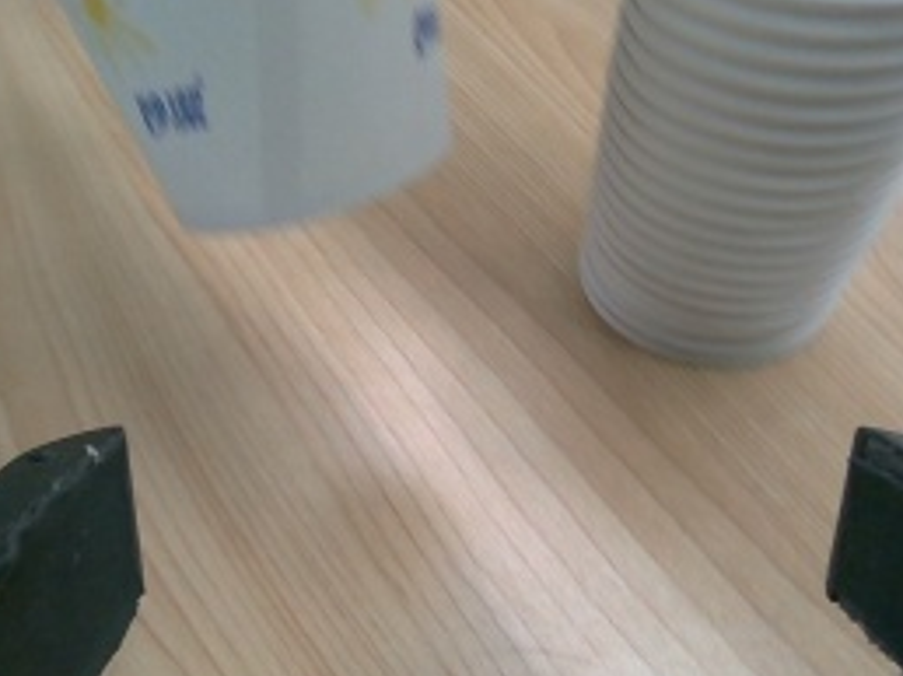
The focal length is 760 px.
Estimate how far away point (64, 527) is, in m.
0.075
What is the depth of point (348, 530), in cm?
18.4
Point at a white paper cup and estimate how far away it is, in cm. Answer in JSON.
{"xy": [778, 92], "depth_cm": 14.2}
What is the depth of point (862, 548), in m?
0.080
